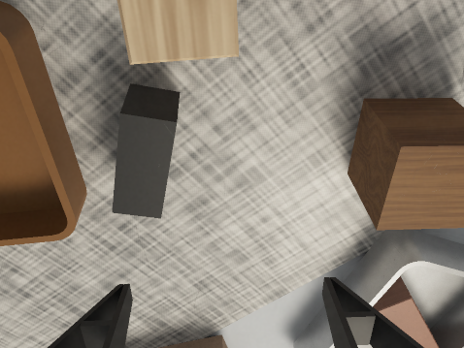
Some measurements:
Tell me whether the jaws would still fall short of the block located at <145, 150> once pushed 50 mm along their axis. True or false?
True

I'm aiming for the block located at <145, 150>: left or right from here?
left

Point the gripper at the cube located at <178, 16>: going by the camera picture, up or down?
up

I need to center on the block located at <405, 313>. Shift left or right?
right

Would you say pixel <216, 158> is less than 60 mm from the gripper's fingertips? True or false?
False

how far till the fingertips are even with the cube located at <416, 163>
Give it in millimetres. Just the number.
86

